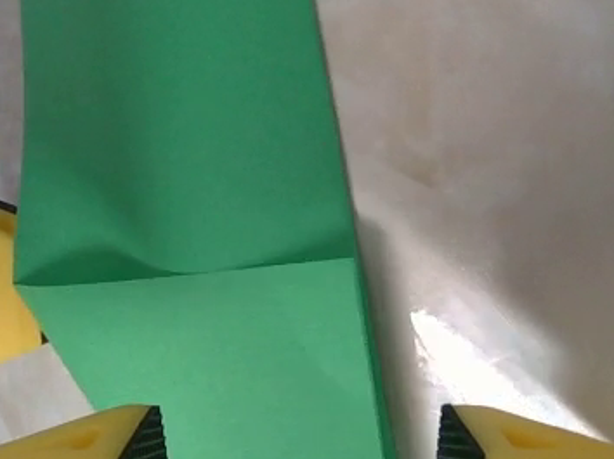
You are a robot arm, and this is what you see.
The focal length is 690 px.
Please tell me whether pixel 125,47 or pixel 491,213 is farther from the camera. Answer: Pixel 125,47 is the more distant one.
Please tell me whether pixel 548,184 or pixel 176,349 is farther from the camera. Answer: Pixel 176,349 is the more distant one.
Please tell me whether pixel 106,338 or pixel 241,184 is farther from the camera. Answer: Pixel 106,338 is the more distant one.
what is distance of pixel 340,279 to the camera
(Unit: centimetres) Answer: Maybe 12.6 cm.
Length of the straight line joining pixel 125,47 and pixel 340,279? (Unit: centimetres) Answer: About 7.7 cm apart.
